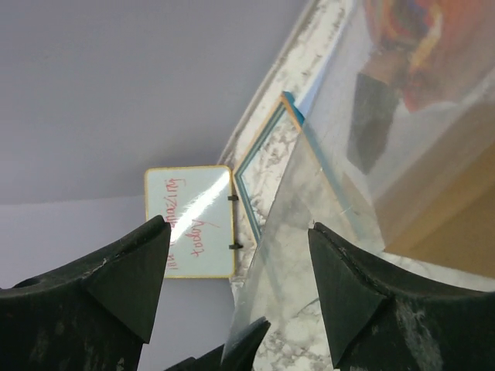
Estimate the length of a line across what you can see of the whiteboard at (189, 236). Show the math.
Actual size: about 34.9 cm
Edge pixels: (187, 167), (191, 277)
Size in the image = sqrt((191 - 187)^2 + (277 - 167)^2) = 110 px
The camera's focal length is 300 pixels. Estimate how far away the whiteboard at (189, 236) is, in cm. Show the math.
Distance = focal length * actual size / size in the image = 300 * 34.9 / 110 = 95.2 cm
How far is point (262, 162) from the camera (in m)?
0.83
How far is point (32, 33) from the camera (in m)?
0.55
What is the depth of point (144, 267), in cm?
11.3
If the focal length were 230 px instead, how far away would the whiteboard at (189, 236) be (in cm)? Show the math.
Distance = focal length * actual size / size in the image = 230 * 34.9 / 110 = 73.0 cm
